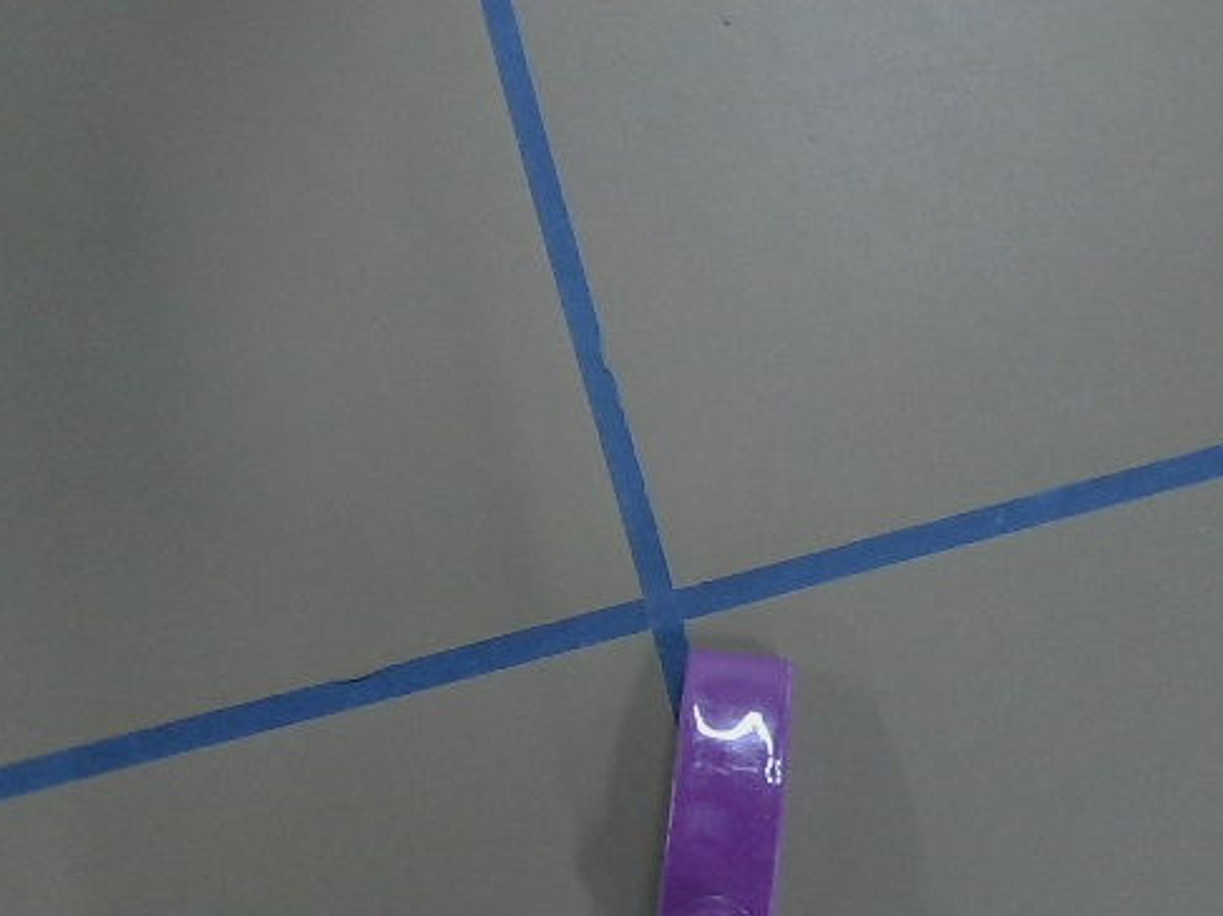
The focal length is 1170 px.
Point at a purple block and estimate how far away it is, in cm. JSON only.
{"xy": [725, 814], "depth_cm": 31.9}
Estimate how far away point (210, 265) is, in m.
0.38
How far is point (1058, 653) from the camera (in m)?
0.36
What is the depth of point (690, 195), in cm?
38.6
